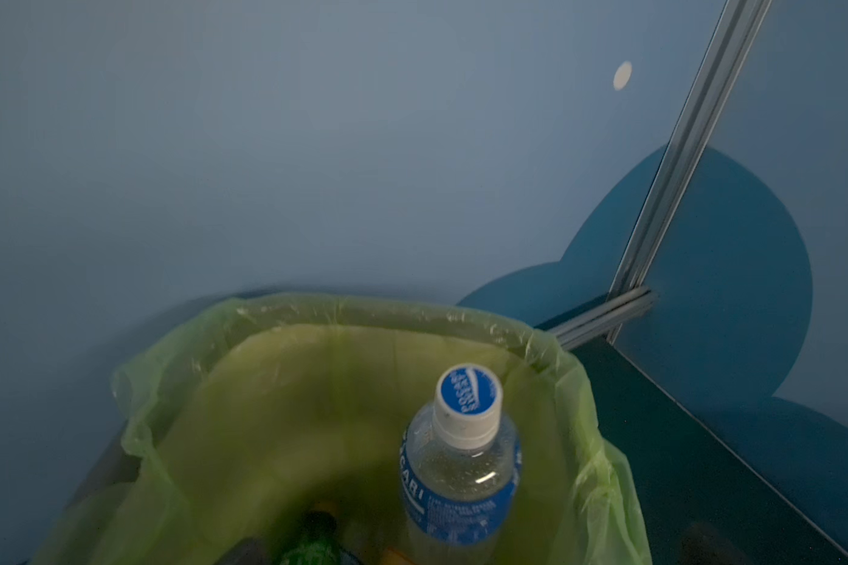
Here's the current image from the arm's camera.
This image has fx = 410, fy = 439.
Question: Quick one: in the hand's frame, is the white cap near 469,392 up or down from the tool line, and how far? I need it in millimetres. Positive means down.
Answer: 32

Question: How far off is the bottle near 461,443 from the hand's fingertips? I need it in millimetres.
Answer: 100

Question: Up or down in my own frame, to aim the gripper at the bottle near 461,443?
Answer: down

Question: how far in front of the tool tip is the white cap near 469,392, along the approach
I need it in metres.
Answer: 0.095

